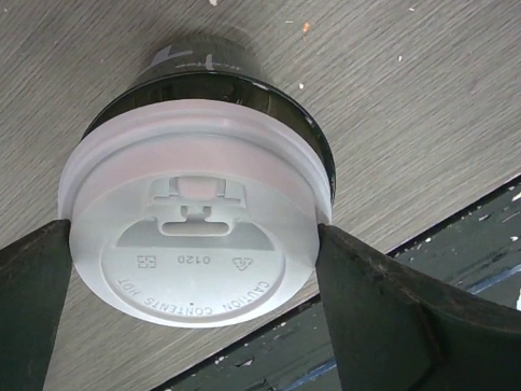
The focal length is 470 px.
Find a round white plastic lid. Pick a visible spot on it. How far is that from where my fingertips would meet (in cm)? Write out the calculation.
Where the fingertips would meet: at (192, 229), depth ~ 14.9 cm
Round white plastic lid: at (195, 191), depth ~ 12.4 cm
Forward = object depth - fingertip depth = 12.4 - 14.9 = -2.5 cm
Right of the fingertips ~ 0.1 cm
Down from the fingertips ~ -1.3 cm
Total distance = sqrt(forward**2 + right**2 + down**2) = sqrt((-2.5)**2 + 0.1**2 + (-1.3)**2) = 2.8 cm
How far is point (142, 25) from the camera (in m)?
0.22
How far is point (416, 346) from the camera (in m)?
0.08
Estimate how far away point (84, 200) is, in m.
0.13
